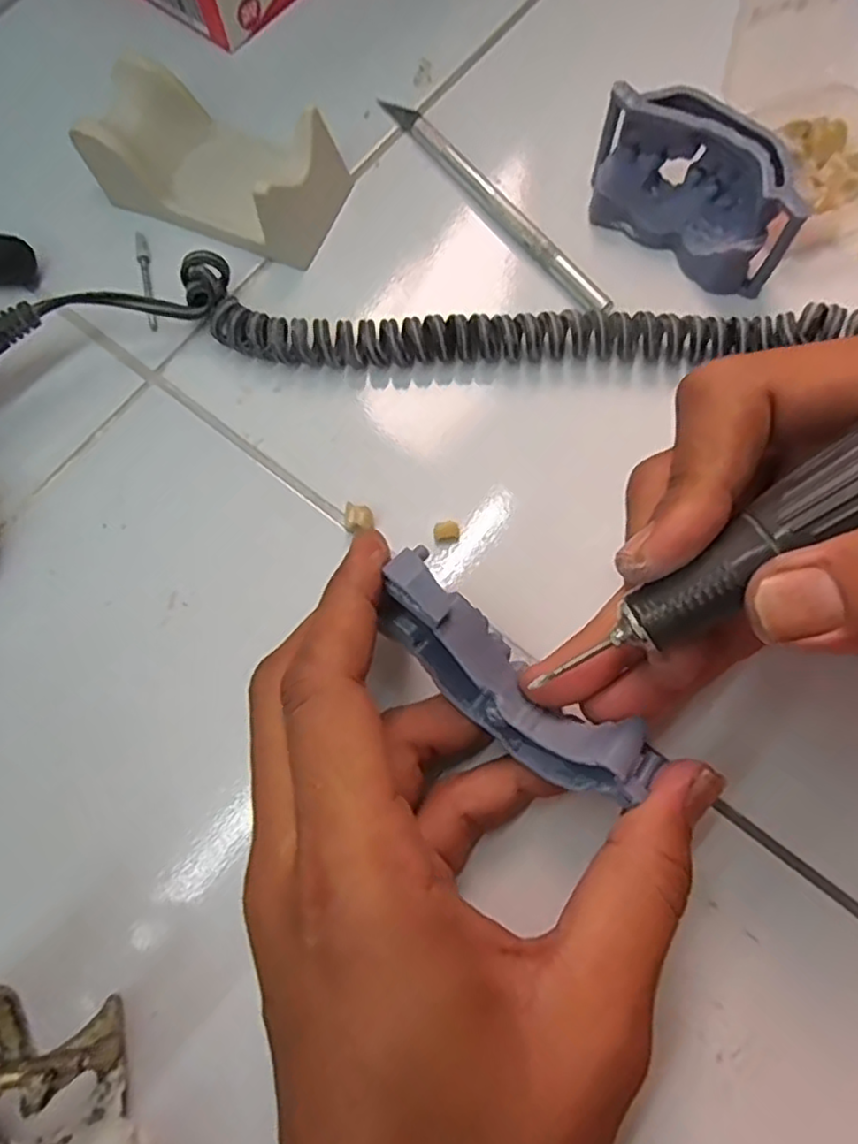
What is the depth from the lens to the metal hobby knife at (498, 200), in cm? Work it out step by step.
Edge pixels: (396, 105), (603, 311)
True span parallel to the image plane ≈ 11.6 cm
Span in the image = √((603 - 396)² + (311 - 105)²) = 292 px
Focal length ≈ 680 px
Depth = focal length · true span / span in the image = 680 · 11.6 / 292 = 27.0 cm
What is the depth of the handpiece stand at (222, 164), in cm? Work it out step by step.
Edge pixels: (75, 125), (338, 216)
True span parallel to the image plane ≈ 10.7 cm
Span in the image = √((338 - 75)² + (216 - 125)²) = 278 px
Depth = focal length · true span / span in the image = 680 · 10.7 / 278 = 26.2 cm
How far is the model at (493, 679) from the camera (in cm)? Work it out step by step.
Edge pixels: (383, 585), (647, 794)
True span parallel to the image plane ≈ 9.3 cm
Span in the image = √((647 - 383)² + (794 - 585)²) = 337 px
Depth = focal length · true span / span in the image = 680 · 9.3 / 337 = 18.8 cm
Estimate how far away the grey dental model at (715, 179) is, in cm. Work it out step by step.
Edge pixels: (610, 93), (809, 214)
True span parallel to the image plane ≈ 8.4 cm
Span in the image = √((809 - 610)² + (214 - 93)²) = 233 px
Depth = focal length · true span / span in the image = 680 · 8.4 / 233 = 24.5 cm
